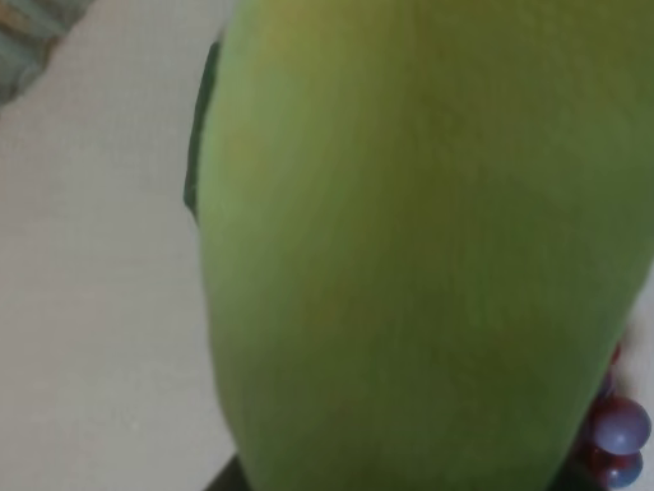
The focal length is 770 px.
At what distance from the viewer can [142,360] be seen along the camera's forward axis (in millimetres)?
260

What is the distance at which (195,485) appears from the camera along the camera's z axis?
26.8cm

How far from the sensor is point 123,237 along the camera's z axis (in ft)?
0.81

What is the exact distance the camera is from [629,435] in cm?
24.6

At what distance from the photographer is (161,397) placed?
0.26m

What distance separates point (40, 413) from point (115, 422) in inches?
0.96

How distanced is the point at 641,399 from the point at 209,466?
15.1 cm

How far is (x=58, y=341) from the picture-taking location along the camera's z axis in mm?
258

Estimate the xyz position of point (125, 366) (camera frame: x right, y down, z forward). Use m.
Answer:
(-0.066, 0.040, 0.260)

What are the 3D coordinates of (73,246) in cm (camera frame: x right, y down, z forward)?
(-8.0, 0.0, 24.8)

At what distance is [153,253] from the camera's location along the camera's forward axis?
0.25 meters

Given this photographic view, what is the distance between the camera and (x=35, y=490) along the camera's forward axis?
26.7 cm

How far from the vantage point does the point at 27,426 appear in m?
0.26

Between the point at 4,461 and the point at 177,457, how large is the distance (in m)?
0.06

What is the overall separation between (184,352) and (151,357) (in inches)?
0.43

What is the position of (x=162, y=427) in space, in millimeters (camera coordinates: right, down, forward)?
(-55, 61, 265)
